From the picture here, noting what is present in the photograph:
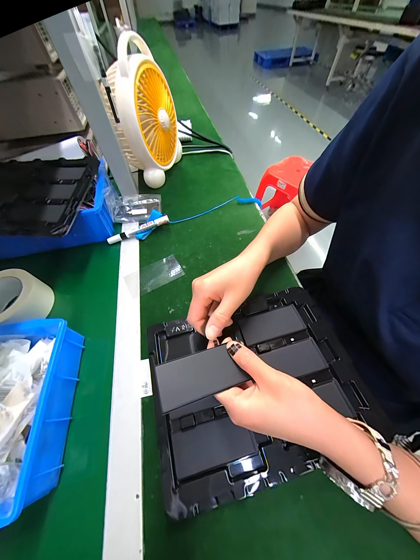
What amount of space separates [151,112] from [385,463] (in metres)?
0.669

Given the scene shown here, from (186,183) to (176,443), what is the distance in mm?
562

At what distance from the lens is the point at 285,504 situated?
0.668 ft

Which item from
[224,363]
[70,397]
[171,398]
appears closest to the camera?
[171,398]

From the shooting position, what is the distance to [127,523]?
0.194m

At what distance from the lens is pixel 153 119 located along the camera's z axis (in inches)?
17.65

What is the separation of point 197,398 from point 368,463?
6.00 inches

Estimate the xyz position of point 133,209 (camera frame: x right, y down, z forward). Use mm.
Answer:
(-189, -171, 463)

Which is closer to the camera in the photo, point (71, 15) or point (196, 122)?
point (71, 15)

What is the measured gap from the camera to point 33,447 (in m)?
0.194

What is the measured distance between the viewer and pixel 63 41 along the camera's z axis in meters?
0.284

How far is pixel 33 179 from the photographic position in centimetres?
39.9

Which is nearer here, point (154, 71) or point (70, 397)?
point (70, 397)

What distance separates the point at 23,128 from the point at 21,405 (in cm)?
57.4

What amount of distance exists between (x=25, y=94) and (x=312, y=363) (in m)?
0.717

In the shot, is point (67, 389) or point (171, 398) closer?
point (171, 398)

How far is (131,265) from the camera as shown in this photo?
1.269 ft

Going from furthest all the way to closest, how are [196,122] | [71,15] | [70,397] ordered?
[196,122], [71,15], [70,397]

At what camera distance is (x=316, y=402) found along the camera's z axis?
16.9 centimetres

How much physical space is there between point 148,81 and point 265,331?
566 mm

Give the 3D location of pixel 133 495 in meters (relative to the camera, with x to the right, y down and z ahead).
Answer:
(-0.087, 0.246, 0.206)

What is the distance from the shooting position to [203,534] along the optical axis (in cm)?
19.4

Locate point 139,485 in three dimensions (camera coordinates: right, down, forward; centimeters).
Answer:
(-8.3, 24.1, 21.2)
